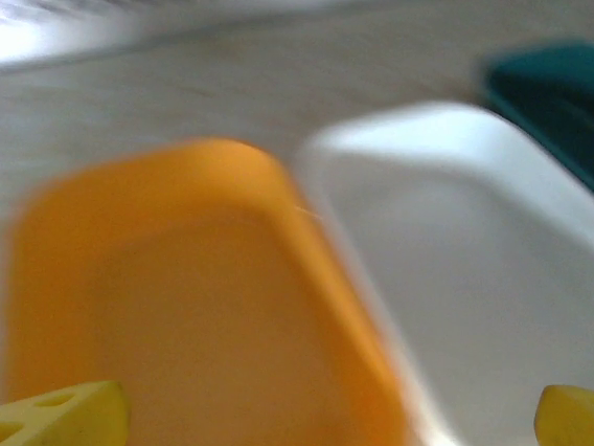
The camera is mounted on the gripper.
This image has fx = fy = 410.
Query: Sideways distance, fingertips to the teal tray at [593, 102]? [centimetres] Positive means right.
Result: 25.7
Query: How much higher or lower than the tool line is the teal tray at [593, 102], as seen by the wrist camera? [centimetres] Count up as positive.
Result: 3.1
Query: For the white tray at [505, 287], what's the left/right correction for the gripper? [centimetres] Count right as positive.
Result: 12.2
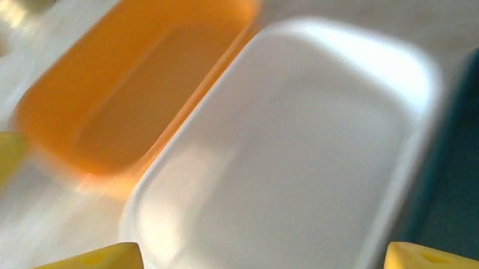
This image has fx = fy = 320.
Query: Sideways distance, fingertips to the orange plastic tray at [107, 108]? [centimetres] Positive means right.
Result: -17.3
Query: For the teal oblong plastic tray at [467, 213], what's the left/right correction for the gripper? [centimetres] Positive means right.
Result: 15.7
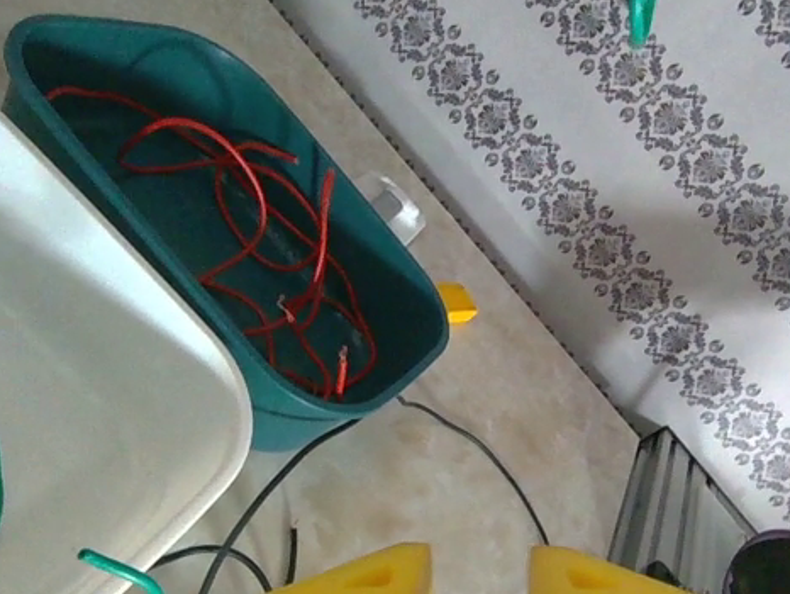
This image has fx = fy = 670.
Query: Sideways distance, fingertips to the white tray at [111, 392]? [centimetres] Count right as positive.
Result: -15.9
